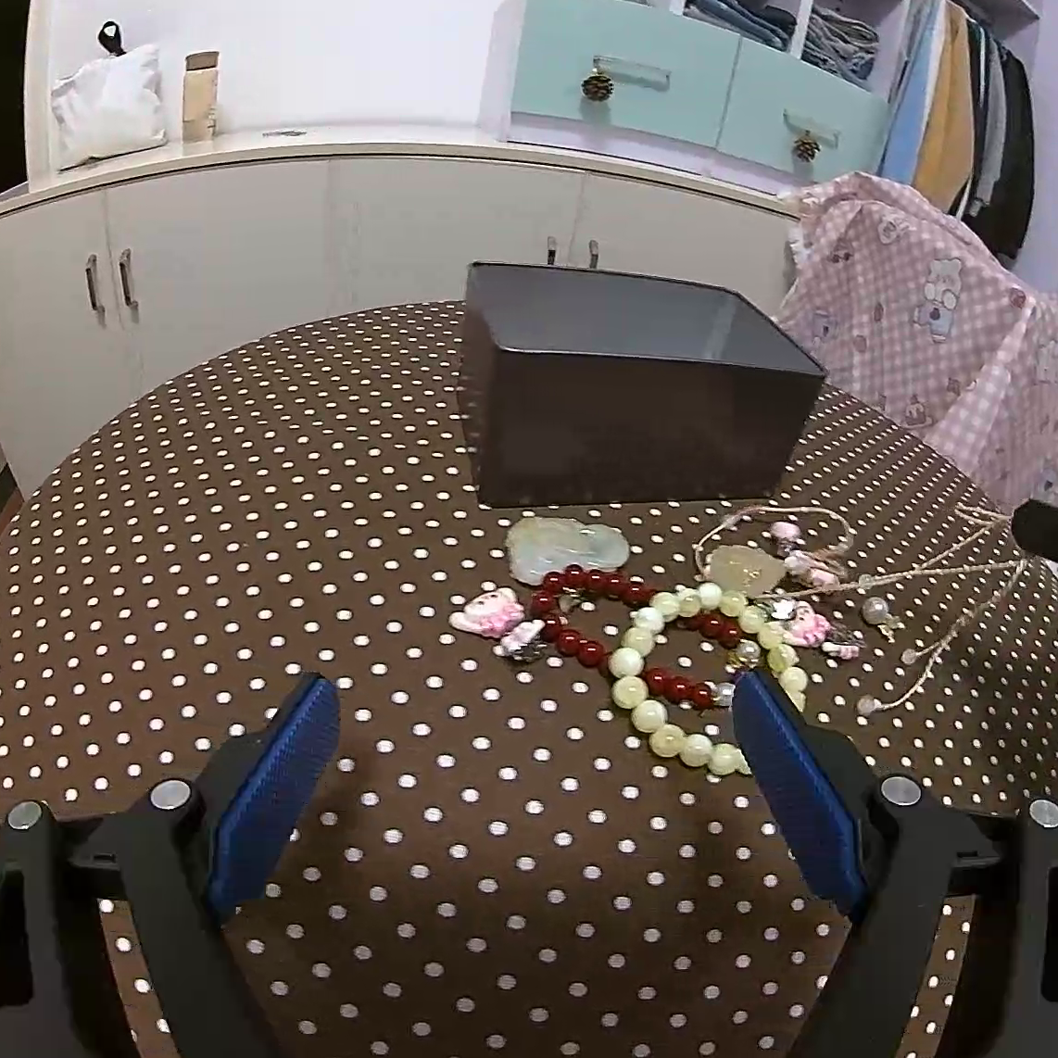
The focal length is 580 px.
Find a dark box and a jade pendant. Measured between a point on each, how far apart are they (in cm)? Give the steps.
Dark box: at (631, 397), depth ≈ 20.0 cm
Jade pendant: at (566, 546), depth ≈ 20.2 cm
Difference across the image ≈ 5.8 cm
Depth difference = 20.2 − 20.0 = 0.2 cm
Straight-line distance = √(difference across the image² + depth difference²) = √(5.8² + 0.2²) = 5.8 cm
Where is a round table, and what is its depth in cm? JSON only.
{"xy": [256, 555], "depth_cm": 18.6}
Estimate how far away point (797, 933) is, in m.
0.114
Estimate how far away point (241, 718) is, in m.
0.141
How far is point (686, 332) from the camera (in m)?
0.212
